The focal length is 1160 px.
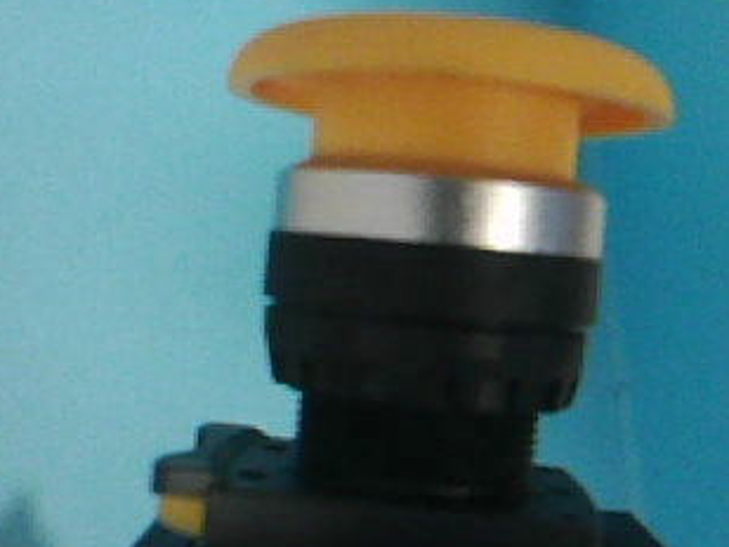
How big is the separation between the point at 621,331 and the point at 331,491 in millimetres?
213

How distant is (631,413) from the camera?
0.955ft

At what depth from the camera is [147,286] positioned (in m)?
0.299

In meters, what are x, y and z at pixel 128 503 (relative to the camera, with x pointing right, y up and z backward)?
(-0.058, -0.056, -0.285)

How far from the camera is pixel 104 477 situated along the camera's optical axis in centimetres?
28.6

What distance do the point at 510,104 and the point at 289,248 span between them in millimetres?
22

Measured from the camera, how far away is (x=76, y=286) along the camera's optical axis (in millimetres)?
298

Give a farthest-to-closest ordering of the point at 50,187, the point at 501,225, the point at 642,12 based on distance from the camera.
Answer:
the point at 50,187 → the point at 642,12 → the point at 501,225

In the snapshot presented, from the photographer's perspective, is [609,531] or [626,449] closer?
[609,531]

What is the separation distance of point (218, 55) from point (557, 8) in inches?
3.74

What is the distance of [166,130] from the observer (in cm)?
31.1

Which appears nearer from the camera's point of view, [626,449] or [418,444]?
[418,444]

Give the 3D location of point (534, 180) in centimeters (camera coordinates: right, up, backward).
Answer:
(1.4, 0.8, -9.6)

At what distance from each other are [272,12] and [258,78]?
0.230 m

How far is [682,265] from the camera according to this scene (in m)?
0.260

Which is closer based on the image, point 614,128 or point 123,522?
point 614,128

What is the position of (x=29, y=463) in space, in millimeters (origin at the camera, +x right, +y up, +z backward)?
(-82, -46, -285)

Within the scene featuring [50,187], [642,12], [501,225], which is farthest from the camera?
[50,187]

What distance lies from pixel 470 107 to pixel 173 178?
221 millimetres

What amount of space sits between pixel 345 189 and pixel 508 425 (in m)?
0.024

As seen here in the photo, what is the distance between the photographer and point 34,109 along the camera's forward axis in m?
0.310

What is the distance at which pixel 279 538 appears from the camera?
9.2 cm

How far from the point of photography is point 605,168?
30.4 centimetres
